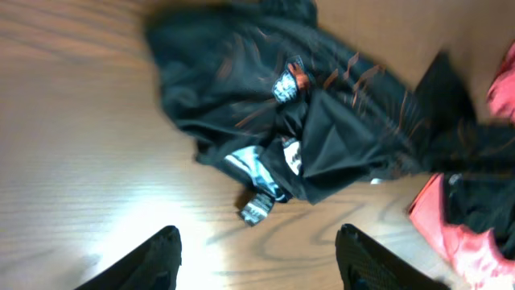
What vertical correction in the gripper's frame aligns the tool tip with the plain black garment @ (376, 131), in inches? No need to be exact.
3 inches down
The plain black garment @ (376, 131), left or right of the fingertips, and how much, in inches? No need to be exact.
7 inches right
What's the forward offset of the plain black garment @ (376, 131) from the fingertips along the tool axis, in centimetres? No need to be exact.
29 centimetres
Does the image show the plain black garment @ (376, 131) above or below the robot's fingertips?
above
